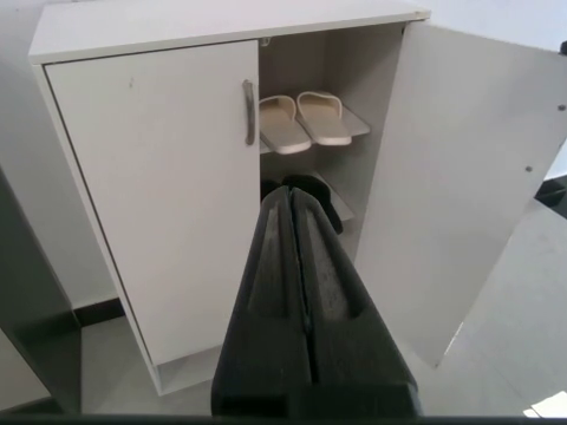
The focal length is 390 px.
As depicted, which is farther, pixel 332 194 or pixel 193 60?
pixel 332 194

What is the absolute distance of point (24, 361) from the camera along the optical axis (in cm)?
63.6

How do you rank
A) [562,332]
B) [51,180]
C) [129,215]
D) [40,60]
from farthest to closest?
1. [562,332]
2. [51,180]
3. [129,215]
4. [40,60]

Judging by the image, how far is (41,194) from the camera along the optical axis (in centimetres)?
75.7

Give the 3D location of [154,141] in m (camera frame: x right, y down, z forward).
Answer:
(-0.170, -0.094, 0.496)

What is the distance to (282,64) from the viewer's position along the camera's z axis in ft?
2.606

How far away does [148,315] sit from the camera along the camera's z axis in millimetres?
695

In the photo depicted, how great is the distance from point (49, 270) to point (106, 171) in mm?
471

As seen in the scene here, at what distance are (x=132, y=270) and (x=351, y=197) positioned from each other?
51.0 centimetres

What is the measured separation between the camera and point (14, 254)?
66.4 cm

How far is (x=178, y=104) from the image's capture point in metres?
0.476

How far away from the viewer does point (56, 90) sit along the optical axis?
419mm

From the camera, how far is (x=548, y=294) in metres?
1.118

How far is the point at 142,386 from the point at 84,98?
711 millimetres

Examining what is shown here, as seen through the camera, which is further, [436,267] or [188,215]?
[436,267]

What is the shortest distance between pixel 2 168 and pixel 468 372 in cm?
111.7

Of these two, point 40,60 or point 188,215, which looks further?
point 188,215

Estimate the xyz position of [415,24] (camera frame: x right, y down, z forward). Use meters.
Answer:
(0.215, -0.309, 0.646)

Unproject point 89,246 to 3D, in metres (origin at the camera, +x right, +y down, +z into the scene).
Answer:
(-0.448, 0.078, 0.856)

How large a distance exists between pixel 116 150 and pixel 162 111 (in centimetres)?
8.0

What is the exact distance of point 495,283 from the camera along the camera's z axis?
1.119 metres

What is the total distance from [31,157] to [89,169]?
33.1 centimetres

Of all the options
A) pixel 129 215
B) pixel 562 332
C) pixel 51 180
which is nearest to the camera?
pixel 129 215
